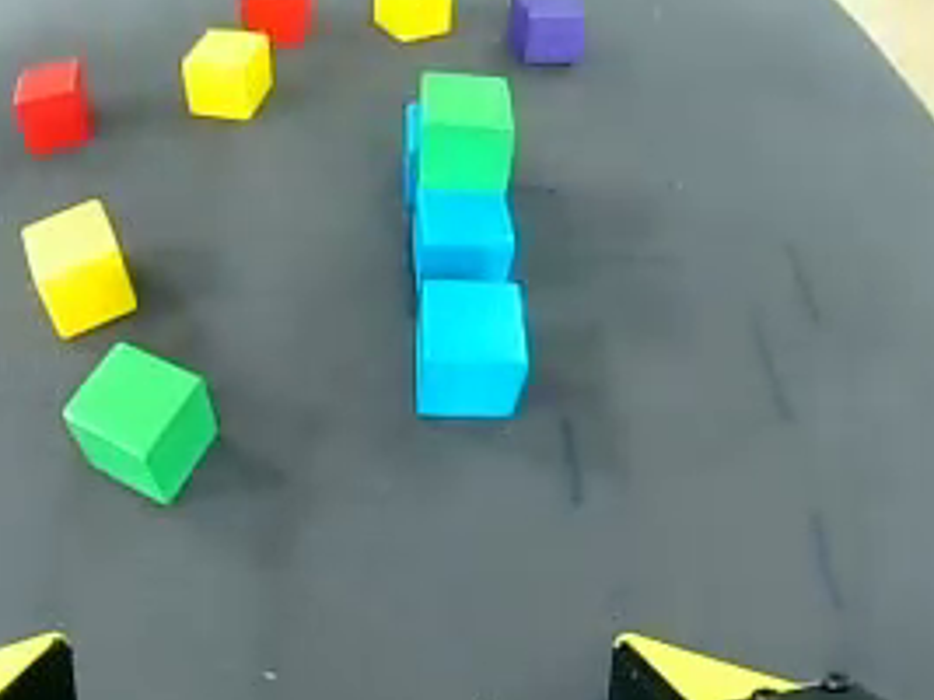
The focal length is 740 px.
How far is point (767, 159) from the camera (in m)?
0.31
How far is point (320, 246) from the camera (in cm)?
27.0
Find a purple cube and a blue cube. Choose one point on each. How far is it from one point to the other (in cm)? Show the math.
Purple cube: pixel (543, 12), depth ~ 32.4 cm
Blue cube: pixel (467, 323), depth ~ 21.1 cm
Offset across the image ~ 17.7 cm
Depth offset = 32.4 - 21.1 = 11.3 cm
Straight-line distance = sqrt(offset across the image**2 + depth offset**2) = sqrt(17.7**2 + 11.3**2) = 21.0 cm
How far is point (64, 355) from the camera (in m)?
0.24
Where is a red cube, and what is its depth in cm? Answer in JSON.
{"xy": [47, 99], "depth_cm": 28.7}
